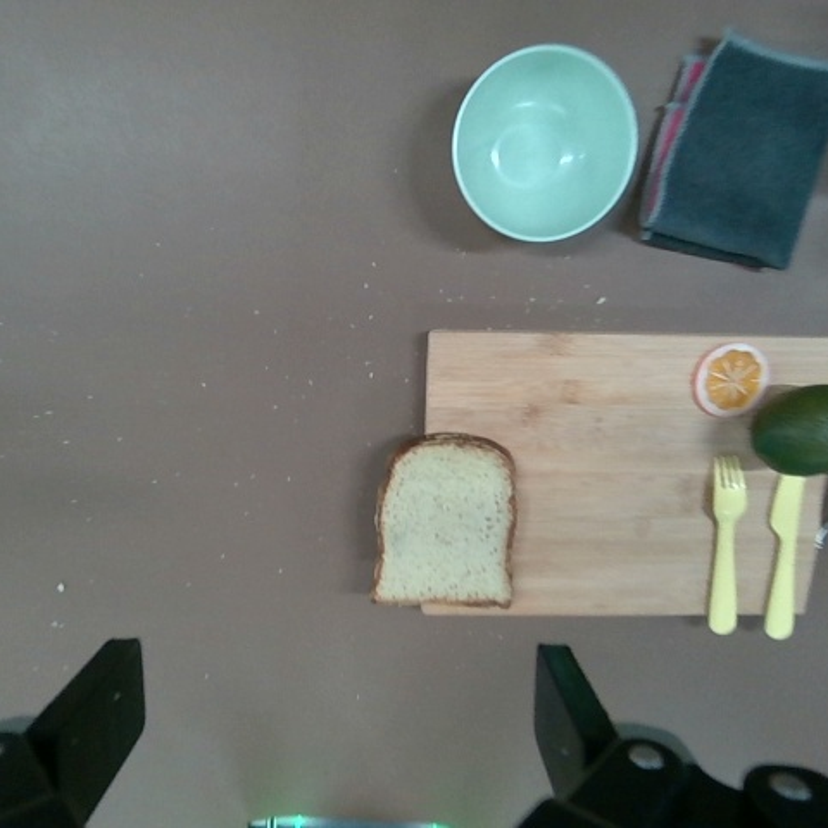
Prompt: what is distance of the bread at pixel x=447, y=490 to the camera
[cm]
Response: About 51.5 centimetres.

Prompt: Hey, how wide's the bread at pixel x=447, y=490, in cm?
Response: About 10.8 centimetres, judging by the image.

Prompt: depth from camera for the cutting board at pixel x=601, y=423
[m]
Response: 0.520 metres from the camera.

